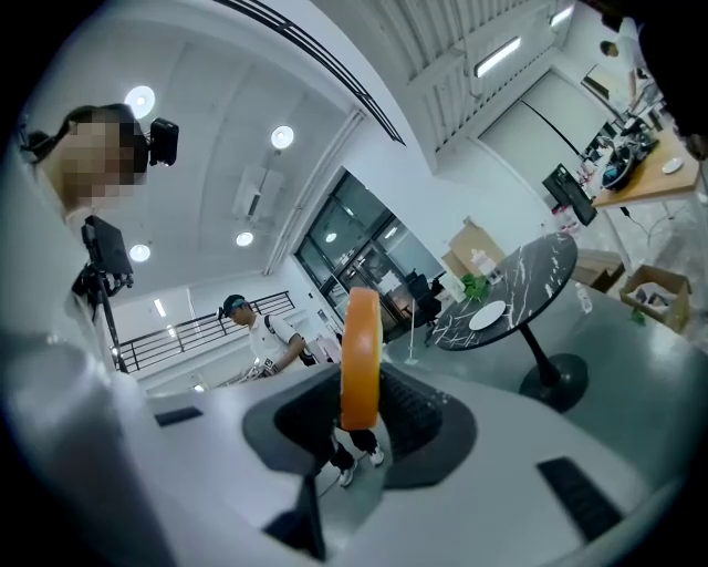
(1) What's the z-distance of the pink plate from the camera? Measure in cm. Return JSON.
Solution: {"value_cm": null}
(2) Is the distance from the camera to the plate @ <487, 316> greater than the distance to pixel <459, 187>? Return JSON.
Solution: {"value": false}
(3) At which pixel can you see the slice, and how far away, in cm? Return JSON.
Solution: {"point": [361, 359], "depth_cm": 9}
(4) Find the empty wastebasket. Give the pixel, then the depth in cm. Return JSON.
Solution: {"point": null, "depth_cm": null}
